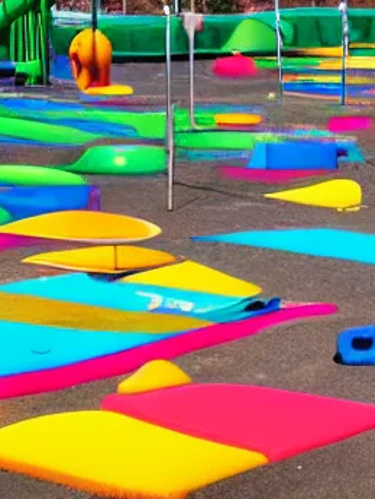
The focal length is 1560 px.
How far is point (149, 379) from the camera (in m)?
5.50
